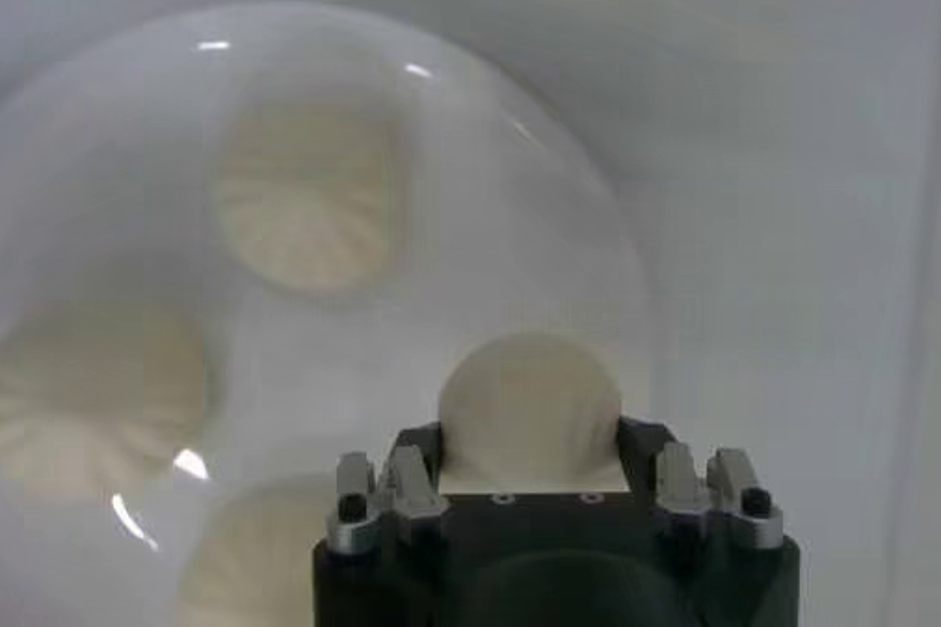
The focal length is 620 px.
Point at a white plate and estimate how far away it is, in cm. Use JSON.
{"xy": [64, 214], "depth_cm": 24.4}
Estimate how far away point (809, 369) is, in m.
0.355
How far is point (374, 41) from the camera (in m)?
0.261
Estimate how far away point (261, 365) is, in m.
0.272
